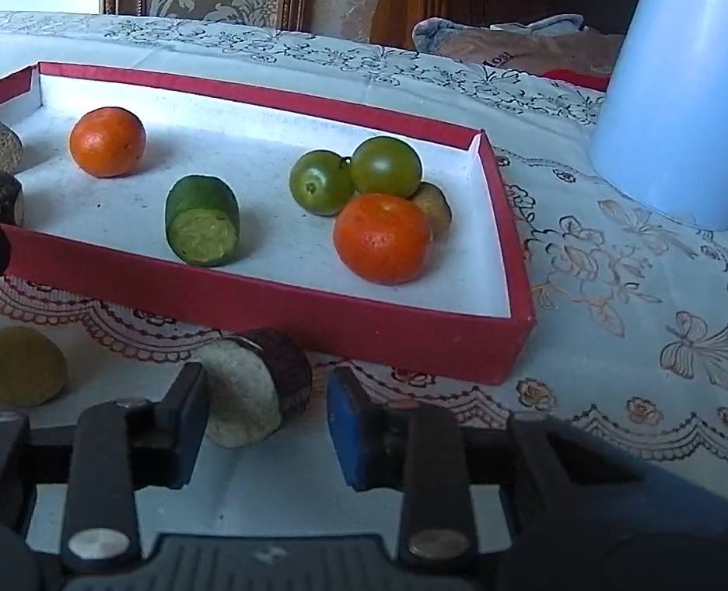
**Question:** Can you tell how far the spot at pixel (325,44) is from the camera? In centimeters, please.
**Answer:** ~59.8 cm

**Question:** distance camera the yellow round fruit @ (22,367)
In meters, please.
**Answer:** ~0.164 m

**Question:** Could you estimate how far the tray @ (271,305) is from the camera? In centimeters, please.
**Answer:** ~20.6 cm

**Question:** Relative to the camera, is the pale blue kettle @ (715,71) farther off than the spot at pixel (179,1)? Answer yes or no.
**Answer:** no

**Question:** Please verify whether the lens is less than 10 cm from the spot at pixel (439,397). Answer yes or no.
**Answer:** no

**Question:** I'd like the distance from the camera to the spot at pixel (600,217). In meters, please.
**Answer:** ~0.365 m

